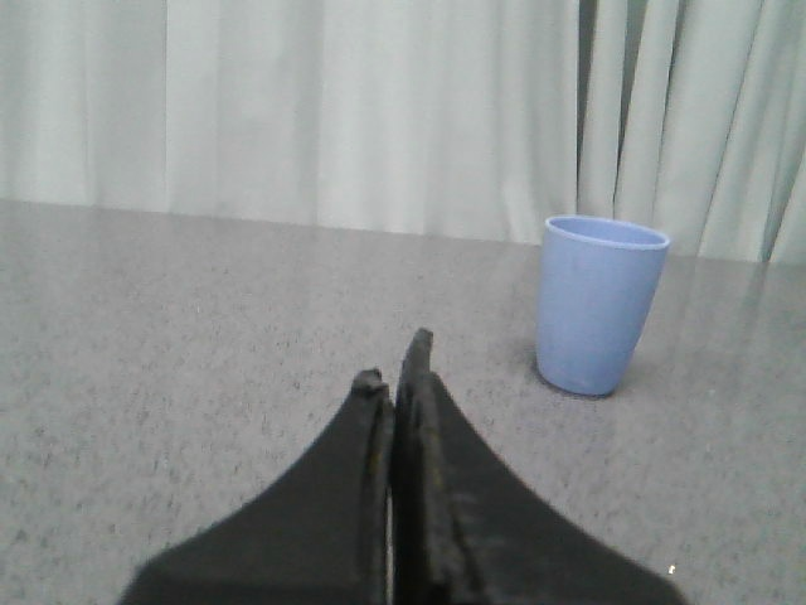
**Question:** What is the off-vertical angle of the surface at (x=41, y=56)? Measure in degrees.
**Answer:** roughly 1 degree

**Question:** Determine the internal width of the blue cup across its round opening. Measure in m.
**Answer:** roughly 0.073 m

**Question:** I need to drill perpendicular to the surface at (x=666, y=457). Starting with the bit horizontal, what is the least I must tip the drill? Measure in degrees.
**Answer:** roughly 90 degrees

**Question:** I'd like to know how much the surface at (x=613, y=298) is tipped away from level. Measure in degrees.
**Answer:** roughly 84 degrees

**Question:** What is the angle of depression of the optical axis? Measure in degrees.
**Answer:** roughly 20 degrees

